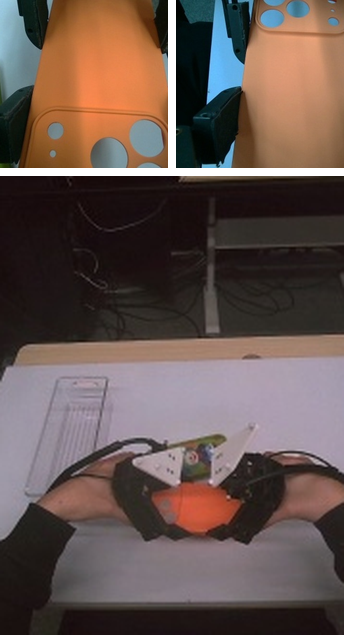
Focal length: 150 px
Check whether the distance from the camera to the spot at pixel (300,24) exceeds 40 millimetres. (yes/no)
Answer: yes
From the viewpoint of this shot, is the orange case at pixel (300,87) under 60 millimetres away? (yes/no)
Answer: no
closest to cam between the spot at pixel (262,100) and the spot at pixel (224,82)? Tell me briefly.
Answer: the spot at pixel (262,100)
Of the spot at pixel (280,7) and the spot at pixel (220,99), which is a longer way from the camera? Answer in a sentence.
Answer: I think the spot at pixel (280,7).
